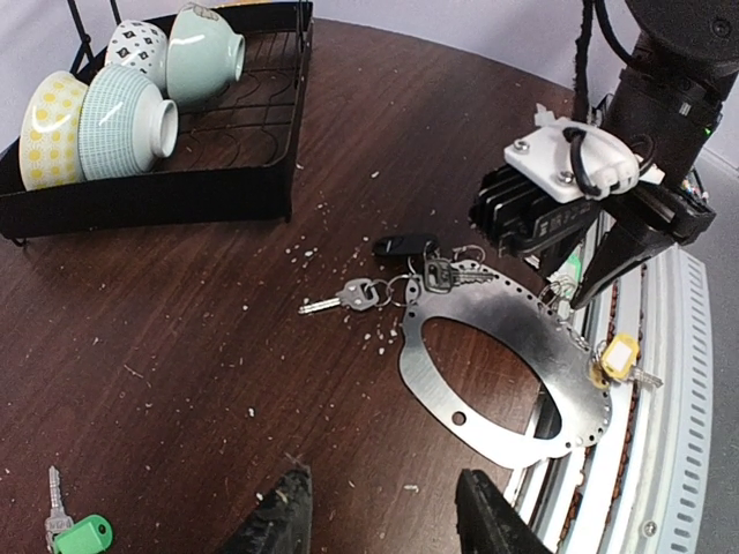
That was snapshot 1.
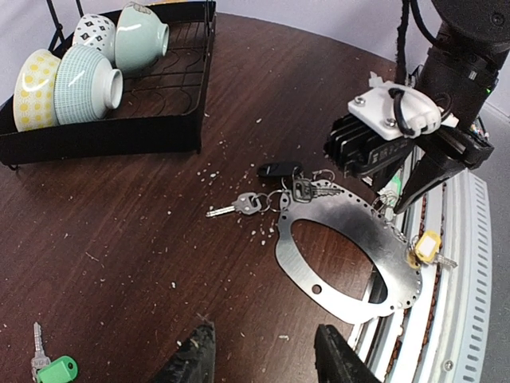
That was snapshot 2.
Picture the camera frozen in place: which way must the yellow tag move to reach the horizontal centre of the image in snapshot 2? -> Left.
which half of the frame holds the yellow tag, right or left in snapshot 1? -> Right.
